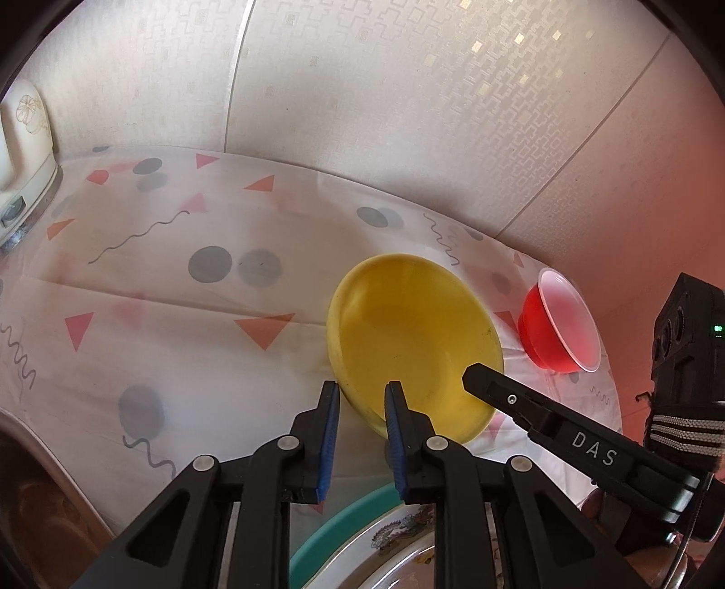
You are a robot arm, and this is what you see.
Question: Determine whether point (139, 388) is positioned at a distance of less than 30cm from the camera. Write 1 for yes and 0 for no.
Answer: 1

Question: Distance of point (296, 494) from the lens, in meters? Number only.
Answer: 0.065

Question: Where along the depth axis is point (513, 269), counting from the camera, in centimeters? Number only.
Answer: 30.1

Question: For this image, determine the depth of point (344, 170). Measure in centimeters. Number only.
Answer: 27.1

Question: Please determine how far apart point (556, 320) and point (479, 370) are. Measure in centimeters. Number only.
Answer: 20.0

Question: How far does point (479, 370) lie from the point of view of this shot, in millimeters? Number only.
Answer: 149

